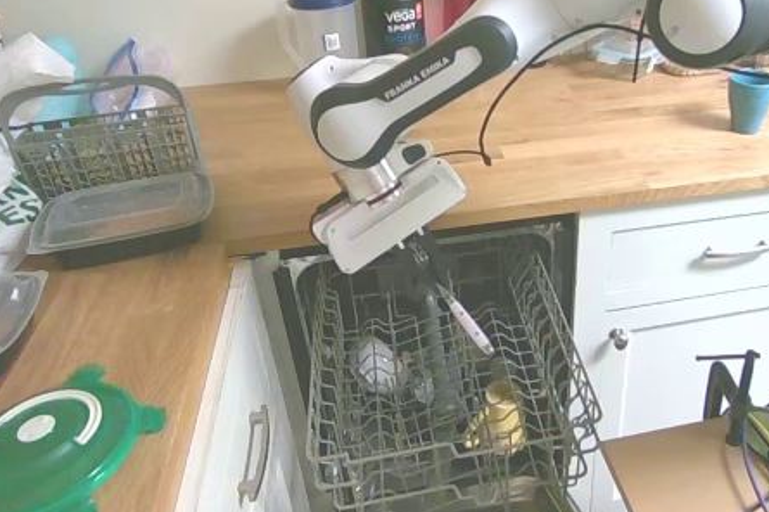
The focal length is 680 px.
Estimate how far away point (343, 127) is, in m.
0.738
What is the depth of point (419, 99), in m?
0.720
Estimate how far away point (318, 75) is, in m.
0.841
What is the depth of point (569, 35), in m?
0.710
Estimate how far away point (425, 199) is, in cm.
92.4
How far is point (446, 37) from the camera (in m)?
0.703
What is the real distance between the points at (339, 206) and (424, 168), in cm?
12.2
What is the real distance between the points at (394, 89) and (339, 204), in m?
0.241
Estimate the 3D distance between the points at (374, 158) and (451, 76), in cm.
13.2
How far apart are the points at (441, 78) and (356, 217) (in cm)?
26.9
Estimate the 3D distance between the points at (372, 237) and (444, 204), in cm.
10.8
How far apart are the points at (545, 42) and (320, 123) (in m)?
0.259
